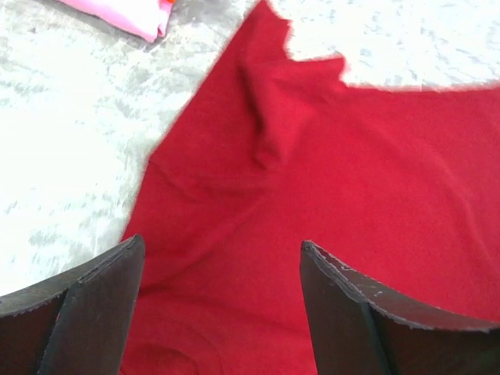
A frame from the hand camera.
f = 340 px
If I wanted my jaws lined up with the red t-shirt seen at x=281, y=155, how far would I slide sideways? No need to be exact.
Answer:
5 cm right
Given the gripper's current pointing direction, how far ahead of the fingertips is the red t-shirt? No need to be exact.
Answer:
14 cm
